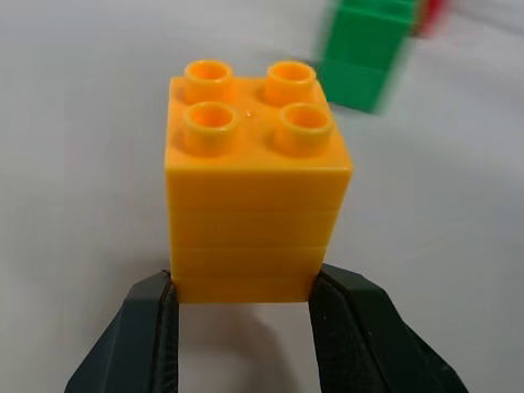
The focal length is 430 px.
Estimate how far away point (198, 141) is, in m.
0.076
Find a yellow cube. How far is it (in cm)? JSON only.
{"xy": [252, 182], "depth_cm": 7.7}
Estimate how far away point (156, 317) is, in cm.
7.7
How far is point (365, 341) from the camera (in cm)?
6.8
